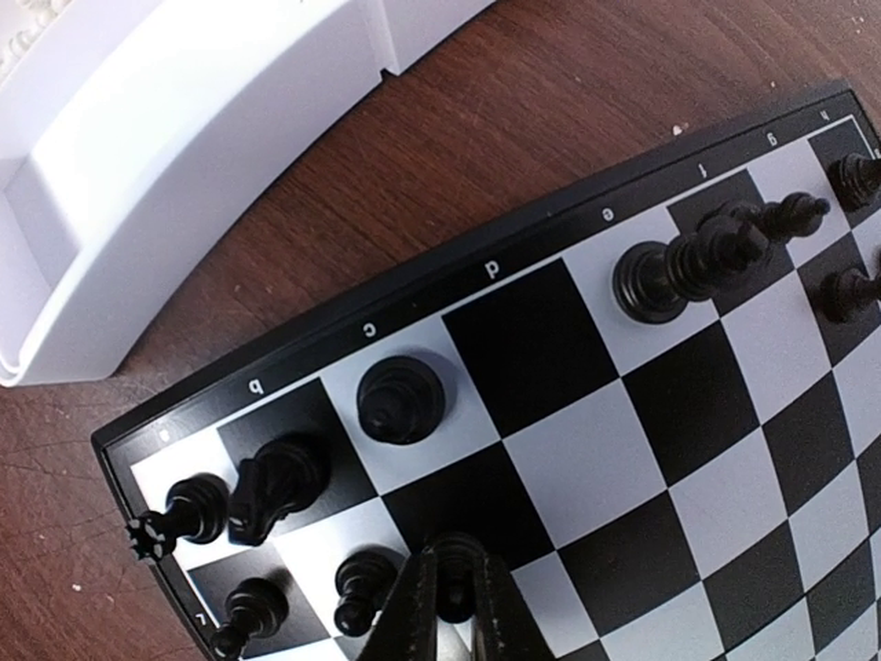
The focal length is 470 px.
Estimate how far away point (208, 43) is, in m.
0.127
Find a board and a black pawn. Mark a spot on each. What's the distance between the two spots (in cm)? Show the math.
Board: at (671, 481), depth ≈ 10.3 cm
Black pawn: at (402, 402), depth ≈ 9.8 cm
Difference across the image ≈ 6.9 cm
Depth difference = 10.3 − 9.8 = 0.5 cm
Straight-line distance = √(difference across the image² + depth difference²) = √(6.9² + 0.5²) = 6.9 cm
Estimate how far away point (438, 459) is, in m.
0.104
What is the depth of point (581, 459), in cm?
10.4
